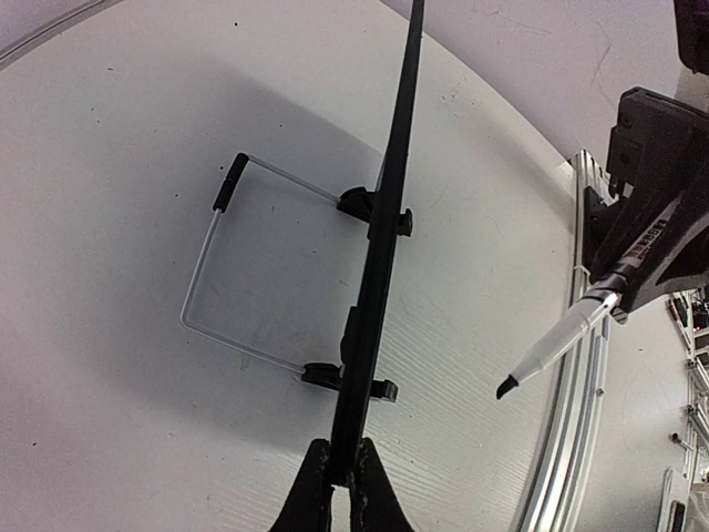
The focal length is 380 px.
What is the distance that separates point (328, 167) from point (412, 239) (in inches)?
4.27

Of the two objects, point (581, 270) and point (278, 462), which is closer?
point (278, 462)

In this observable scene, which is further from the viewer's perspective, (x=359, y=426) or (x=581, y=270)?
(x=581, y=270)

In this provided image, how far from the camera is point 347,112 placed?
1.316ft

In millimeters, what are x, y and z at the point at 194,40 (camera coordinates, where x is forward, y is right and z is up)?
(353, -170, 247)

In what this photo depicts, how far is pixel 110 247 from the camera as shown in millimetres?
244

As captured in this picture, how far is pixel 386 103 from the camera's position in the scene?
437 mm

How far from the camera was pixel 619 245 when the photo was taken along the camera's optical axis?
105 millimetres

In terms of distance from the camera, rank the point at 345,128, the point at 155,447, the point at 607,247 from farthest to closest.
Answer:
the point at 345,128
the point at 155,447
the point at 607,247

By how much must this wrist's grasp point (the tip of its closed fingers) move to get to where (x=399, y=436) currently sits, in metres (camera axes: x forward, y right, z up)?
(0.191, 0.044, -0.093)

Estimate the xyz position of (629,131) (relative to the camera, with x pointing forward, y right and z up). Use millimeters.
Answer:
(134, 133, 60)

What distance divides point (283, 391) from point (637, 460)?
0.55 m

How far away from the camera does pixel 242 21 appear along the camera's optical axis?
1.298ft

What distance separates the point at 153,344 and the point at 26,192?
0.17m

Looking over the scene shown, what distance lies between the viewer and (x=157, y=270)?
255 millimetres

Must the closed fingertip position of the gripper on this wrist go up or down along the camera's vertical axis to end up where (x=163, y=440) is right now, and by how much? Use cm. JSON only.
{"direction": "down", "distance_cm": 6.9}

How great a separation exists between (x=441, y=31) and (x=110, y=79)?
0.55 metres

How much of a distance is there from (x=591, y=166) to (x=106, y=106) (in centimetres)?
77.2

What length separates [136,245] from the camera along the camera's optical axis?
0.834 feet

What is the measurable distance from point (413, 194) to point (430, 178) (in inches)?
1.52

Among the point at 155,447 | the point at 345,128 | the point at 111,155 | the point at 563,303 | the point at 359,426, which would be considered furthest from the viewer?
the point at 563,303

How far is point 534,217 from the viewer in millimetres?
484

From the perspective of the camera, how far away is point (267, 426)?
24.7cm

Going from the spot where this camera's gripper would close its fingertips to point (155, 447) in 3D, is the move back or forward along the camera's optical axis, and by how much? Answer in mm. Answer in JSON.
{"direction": "forward", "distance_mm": 115}

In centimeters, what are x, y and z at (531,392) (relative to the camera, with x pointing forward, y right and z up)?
(36.3, 20.4, -14.6)

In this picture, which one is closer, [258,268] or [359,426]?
[359,426]

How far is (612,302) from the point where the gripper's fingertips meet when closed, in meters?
0.09
